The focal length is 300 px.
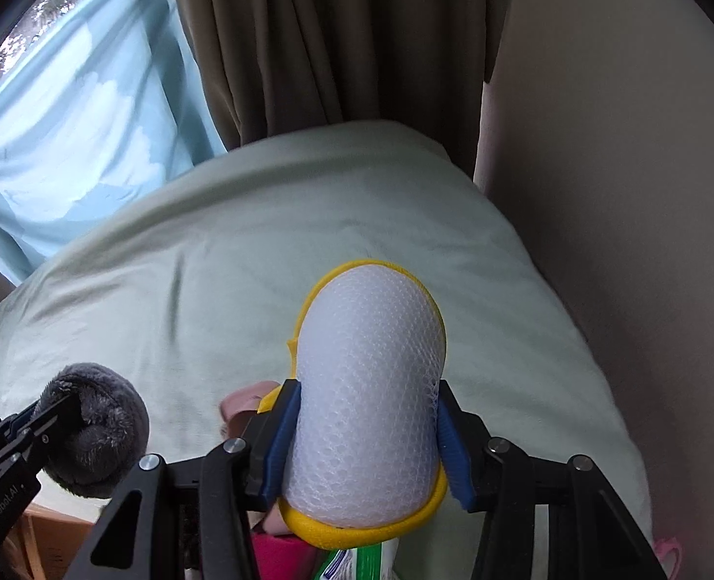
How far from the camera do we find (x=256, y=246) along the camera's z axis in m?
0.356

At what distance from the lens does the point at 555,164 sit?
38.6 cm

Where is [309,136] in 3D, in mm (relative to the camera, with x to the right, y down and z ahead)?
(-79, -253, 441)

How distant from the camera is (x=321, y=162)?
413 millimetres

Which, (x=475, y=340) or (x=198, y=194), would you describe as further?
(x=198, y=194)

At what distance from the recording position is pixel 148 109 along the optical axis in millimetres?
522

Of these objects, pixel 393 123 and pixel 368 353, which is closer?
pixel 368 353

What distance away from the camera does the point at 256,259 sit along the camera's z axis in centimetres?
34.3

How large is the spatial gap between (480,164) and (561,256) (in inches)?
11.68

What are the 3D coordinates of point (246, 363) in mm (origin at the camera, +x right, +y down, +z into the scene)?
(-106, 69, 266)

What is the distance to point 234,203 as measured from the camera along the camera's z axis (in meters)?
0.403

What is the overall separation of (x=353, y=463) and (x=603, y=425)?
25.7cm

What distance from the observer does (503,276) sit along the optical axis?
289mm

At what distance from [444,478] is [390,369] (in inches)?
1.71

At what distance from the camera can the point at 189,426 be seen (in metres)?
0.232

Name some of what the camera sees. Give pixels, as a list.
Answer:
- beige wall (631, 223)

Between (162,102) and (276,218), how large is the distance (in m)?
0.569
